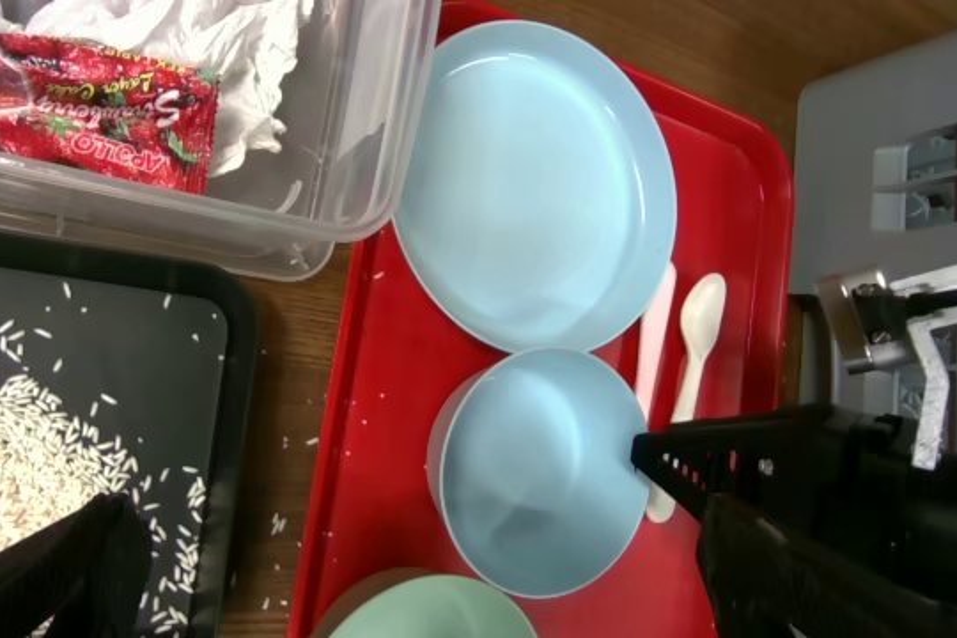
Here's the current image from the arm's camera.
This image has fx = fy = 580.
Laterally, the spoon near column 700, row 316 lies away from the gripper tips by 17 cm to the right.
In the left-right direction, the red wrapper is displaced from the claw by 14 cm to the left.
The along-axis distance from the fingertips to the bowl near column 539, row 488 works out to 17 cm.
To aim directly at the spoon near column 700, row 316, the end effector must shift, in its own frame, down.
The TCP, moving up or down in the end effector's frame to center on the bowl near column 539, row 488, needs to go 15 cm down.
